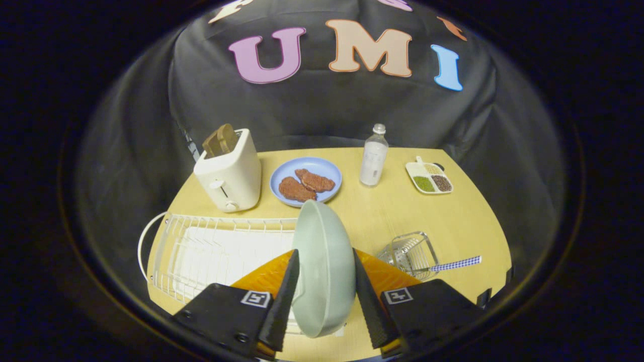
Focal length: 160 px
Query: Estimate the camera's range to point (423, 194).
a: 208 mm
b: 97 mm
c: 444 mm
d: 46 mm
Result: c: 444 mm
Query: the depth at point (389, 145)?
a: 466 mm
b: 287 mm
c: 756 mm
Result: c: 756 mm
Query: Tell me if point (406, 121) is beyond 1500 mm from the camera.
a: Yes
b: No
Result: b: No
